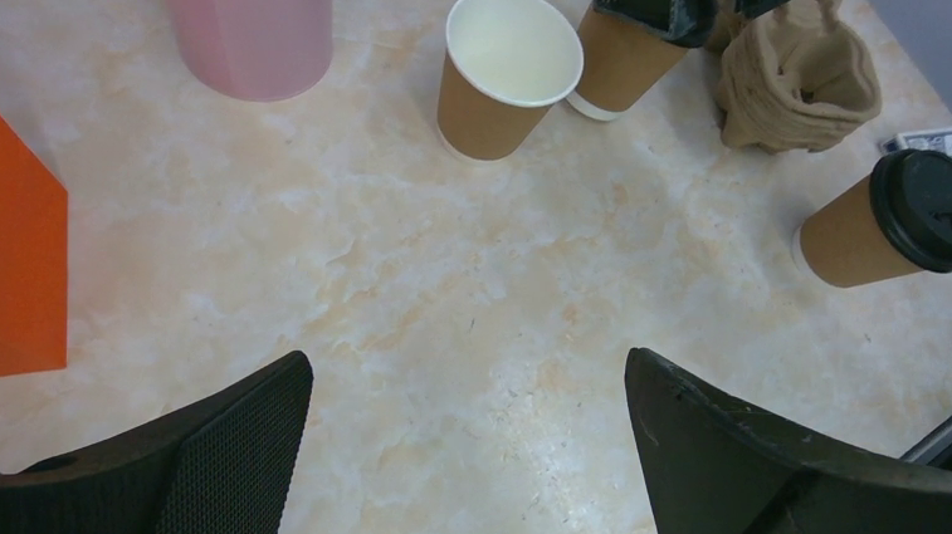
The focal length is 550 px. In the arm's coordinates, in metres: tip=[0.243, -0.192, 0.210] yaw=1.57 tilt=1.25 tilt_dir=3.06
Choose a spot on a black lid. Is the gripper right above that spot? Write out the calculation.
Black lid: pixel (927, 197)
Spot straight below the gripper: (391, 439)
Gap right in the image ~ 0.337 m
Gap up in the image ~ 0.155 m
Image right, in the arm's axes = (cos(yaw), sin(yaw)) = (cos(1.57), sin(1.57)) = (0.001, 1.000)
Image up, in the arm's axes = (-sin(yaw), cos(yaw)) = (-1.000, 0.001)
Move = gap right * image right + gap up * image up = 0.337 * (0.001, 1.000) + 0.155 * (-1.000, 0.001) = (-0.155, 0.337) m
New position = tip + move = (0.243, -0.192) + (-0.155, 0.337) = (0.088, 0.145) m
Length of the move = sqrt((-0.155)**2 + 0.337**2) = 0.371 m
Lined up (within 0.02 m)? 0.371 >= 0.02, so no
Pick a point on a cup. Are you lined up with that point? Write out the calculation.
Cup: pixel (512, 59)
Spot straight below the gripper: (391, 439)
Gap right in the image ~ 0.065 m
Gap up in the image ~ 0.256 m
Image right, in the arm's axes = (cos(yaw), sin(yaw)) = (cos(1.57), sin(1.57)) = (0.001, 1.000)
Image up, in the arm's axes = (-sin(yaw), cos(yaw)) = (-1.000, 0.001)
Move = gap right * image right + gap up * image up = 0.065 * (0.001, 1.000) + 0.256 * (-1.000, 0.001) = (-0.256, 0.065) m
New position = tip + move = (0.243, -0.192) + (-0.256, 0.065) = (-0.013, -0.127) m
Length of the move = sqrt((-0.256)**2 + 0.065**2) = 0.264 m
Lined up (within 0.02 m)? 0.264 >= 0.02, so no
